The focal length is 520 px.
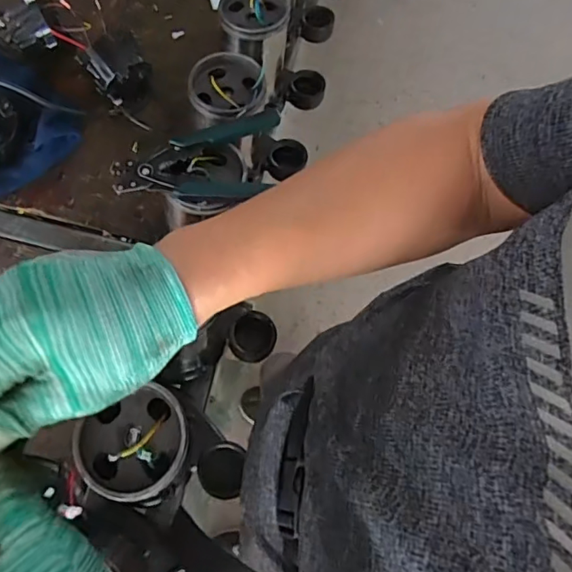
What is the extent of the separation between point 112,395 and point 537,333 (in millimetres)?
198

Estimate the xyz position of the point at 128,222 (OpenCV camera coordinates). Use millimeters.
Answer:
(-213, -87, 676)

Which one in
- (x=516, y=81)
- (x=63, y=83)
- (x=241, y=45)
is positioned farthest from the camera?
(x=516, y=81)

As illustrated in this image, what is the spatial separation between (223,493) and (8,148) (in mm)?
499

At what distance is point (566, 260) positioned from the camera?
22.8 cm

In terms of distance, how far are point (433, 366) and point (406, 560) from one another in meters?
0.09

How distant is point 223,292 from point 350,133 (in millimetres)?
1550

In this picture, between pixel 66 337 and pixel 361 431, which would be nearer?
pixel 66 337

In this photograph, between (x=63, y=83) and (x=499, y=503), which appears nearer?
(x=499, y=503)

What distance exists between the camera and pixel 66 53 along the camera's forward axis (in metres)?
0.68

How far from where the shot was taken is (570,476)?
8.31 inches

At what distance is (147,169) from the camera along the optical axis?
49.3 centimetres

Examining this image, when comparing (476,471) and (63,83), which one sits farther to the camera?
(63,83)

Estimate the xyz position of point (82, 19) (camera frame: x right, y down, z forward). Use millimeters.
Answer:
(-310, -405, 714)

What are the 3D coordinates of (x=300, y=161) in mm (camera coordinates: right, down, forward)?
(19, -175, 716)

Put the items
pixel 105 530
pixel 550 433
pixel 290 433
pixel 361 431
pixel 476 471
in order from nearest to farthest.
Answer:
pixel 550 433, pixel 476 471, pixel 361 431, pixel 290 433, pixel 105 530

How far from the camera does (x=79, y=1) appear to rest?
76.2 cm

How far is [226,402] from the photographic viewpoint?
1384 millimetres

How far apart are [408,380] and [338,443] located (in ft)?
0.20

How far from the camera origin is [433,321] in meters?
0.33

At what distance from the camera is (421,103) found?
6.163ft

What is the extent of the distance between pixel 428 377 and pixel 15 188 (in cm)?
59.4

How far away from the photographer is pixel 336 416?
36.1 cm
